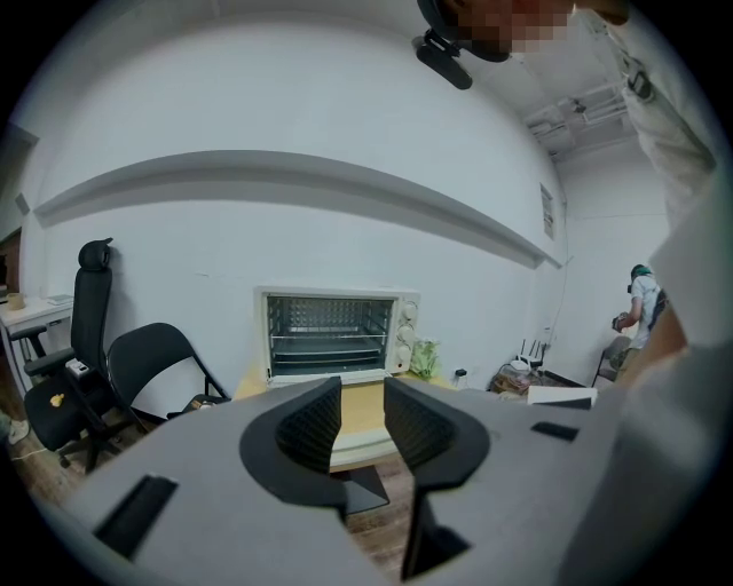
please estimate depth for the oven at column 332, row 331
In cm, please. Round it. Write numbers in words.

sixty-six centimetres

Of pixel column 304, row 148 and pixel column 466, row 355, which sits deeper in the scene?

pixel column 466, row 355

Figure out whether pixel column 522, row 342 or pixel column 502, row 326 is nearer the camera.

pixel column 502, row 326

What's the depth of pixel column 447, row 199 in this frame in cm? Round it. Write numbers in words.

eighty-one centimetres

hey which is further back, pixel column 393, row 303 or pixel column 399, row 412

pixel column 393, row 303

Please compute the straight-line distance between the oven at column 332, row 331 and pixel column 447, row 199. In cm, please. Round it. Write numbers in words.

eighty-seven centimetres

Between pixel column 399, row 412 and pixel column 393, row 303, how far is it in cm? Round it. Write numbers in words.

thirty-nine centimetres

